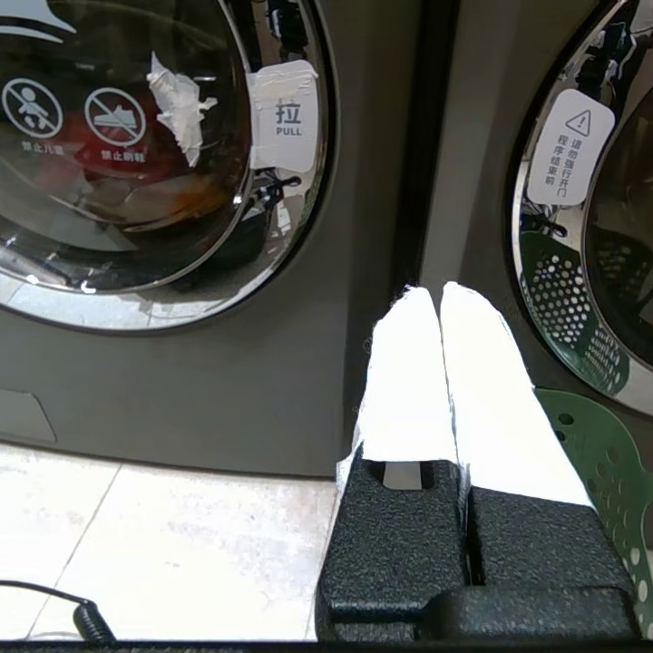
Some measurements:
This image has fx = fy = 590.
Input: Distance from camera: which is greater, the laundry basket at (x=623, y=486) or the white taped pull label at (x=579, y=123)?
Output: The laundry basket
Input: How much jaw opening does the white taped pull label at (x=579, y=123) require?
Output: 5.4 cm
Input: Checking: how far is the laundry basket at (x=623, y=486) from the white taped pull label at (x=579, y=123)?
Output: 38.9 cm
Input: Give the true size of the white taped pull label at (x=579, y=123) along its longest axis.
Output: 9.3 cm
